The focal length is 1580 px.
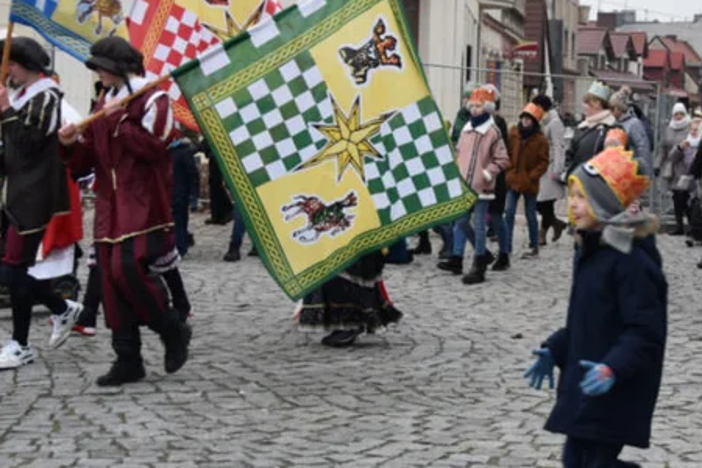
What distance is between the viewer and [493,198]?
15661 mm

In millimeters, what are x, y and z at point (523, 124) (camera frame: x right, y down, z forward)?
(1764, -1128, 16120)

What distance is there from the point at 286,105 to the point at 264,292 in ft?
14.1

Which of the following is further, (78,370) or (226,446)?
(78,370)

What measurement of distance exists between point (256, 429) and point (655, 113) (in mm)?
17701

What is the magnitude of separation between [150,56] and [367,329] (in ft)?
9.57

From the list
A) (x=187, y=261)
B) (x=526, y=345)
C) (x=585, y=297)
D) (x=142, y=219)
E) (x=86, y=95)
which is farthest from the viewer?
(x=86, y=95)

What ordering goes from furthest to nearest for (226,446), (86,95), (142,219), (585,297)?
1. (86,95)
2. (142,219)
3. (226,446)
4. (585,297)

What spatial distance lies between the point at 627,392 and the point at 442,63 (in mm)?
22988

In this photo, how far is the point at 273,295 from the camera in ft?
43.7

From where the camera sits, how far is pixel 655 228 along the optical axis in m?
5.52

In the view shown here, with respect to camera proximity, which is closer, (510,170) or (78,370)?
(78,370)

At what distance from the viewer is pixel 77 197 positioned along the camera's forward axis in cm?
1021

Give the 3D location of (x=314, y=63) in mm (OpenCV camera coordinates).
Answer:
(-217, -1021, 9491)

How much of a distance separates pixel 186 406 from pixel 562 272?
7.95 m

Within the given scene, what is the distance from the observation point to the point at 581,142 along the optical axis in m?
15.0

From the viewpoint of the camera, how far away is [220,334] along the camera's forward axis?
36.3ft

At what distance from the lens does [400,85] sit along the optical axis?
31.9 ft

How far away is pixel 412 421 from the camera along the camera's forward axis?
8.09 meters

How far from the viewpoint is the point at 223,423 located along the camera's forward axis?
807 cm

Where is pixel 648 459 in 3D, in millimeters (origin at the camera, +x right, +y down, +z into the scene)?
(1363, 1038, 7210)

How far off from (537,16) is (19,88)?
195 feet

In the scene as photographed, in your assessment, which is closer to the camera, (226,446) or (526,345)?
(226,446)
